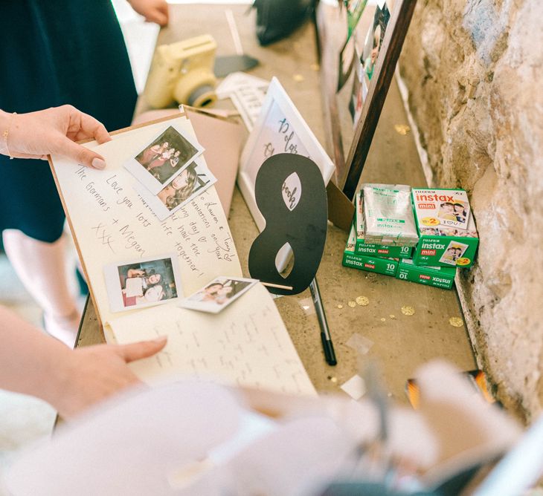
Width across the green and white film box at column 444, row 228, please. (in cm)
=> 7
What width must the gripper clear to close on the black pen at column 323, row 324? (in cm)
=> 1
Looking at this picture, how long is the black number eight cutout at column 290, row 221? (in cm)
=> 17
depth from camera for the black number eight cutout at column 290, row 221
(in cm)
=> 93
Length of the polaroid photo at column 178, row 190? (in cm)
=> 9
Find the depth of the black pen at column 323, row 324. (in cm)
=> 93
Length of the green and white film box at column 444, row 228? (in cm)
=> 10
